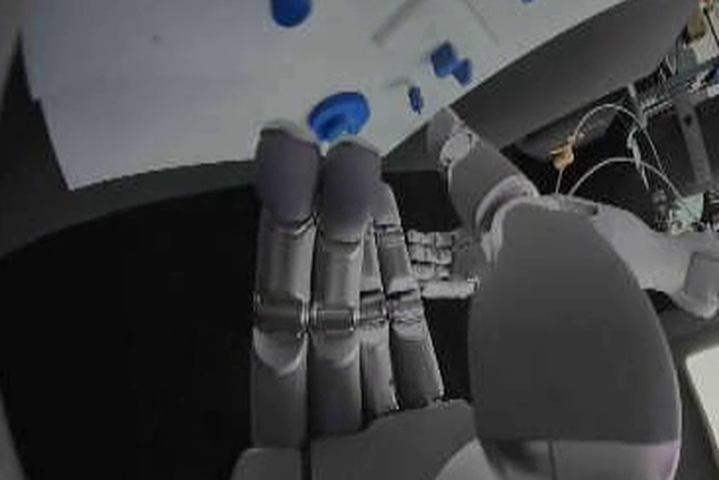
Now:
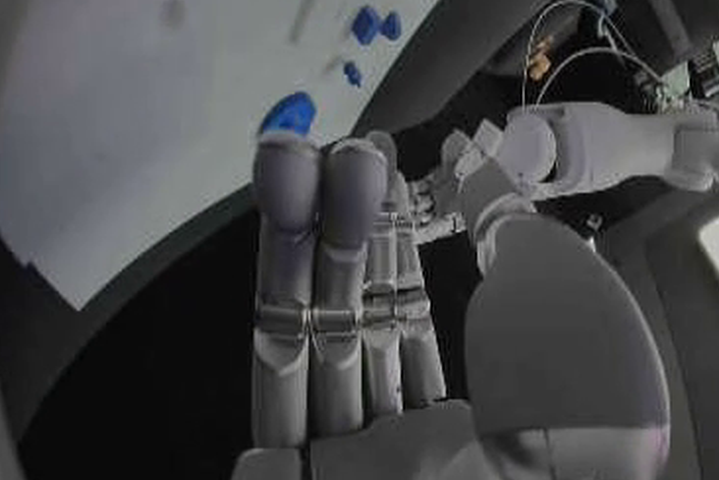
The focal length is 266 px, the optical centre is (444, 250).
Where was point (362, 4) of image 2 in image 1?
[446, 39]
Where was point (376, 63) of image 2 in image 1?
[439, 99]
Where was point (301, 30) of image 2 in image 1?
[387, 36]
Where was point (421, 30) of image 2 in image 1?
[484, 85]
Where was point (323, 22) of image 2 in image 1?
[408, 38]
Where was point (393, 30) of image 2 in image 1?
[465, 75]
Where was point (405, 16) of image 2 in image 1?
[477, 67]
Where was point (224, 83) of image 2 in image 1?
[301, 48]
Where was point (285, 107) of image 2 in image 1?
[343, 101]
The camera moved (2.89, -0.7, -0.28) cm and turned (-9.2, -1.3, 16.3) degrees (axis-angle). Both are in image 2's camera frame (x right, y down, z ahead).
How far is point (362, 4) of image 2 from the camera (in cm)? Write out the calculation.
Same point in image 1: (446, 39)
Lens distortion: too large to triangulate
Depth by eye ≈ 17.8 cm
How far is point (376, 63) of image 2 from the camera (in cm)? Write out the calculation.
Same point in image 1: (439, 99)
Lens distortion: too large to triangulate
Depth by eye ≈ 28.8 cm
